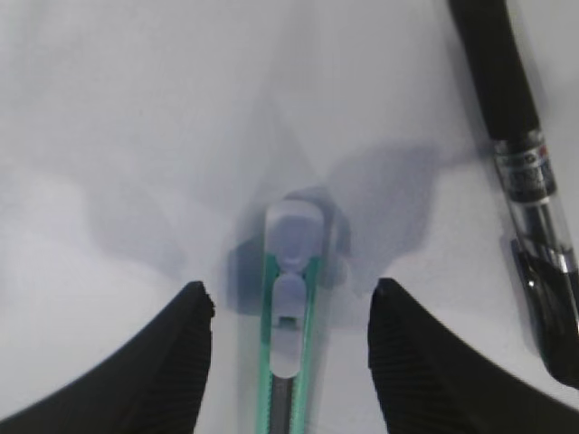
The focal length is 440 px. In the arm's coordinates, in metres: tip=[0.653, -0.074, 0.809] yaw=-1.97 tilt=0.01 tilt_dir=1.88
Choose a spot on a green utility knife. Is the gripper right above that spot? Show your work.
Green utility knife: pixel (288, 361)
Spot straight below the gripper: (286, 293)
Error right in the picture ≈ 0.001 m
Error up in the picture ≈ -0.020 m
Picture right, in the arm's axes = (cos(yaw), sin(yaw)) = (cos(-1.97), sin(-1.97)) = (-0.389, -0.921)
Picture up, in the arm's axes = (-sin(yaw), cos(yaw)) = (0.921, -0.389)
Move = error right × picture right + error up × picture up = 0.001 × (-0.389, -0.921) + (-0.020) × (0.921, -0.389) = (-0.019, 0.007) m
Target = tip + move = (0.653, -0.074) + (-0.019, 0.007) = (0.634, -0.067) m
Distance to move = √((-0.019)² + 0.007²) = 0.02025 m
Lined up (within 0.02 m)? 0.02025 ≥ 0.02, so no
